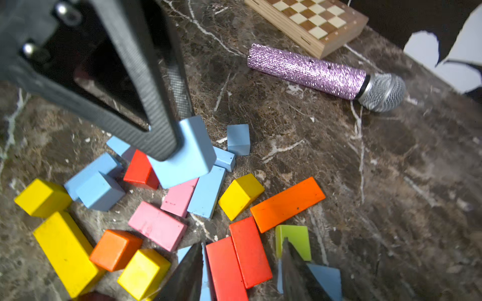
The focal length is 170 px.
**Question:** Which way could the blue block at [203, 202] slide in the image and risk hitting the orange bar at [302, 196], left or right?
**Answer:** right

**Question:** To close the horizontal gap between the orange bar and the gripper by moving only the orange bar, should it be shifted left or right?
**Answer:** left

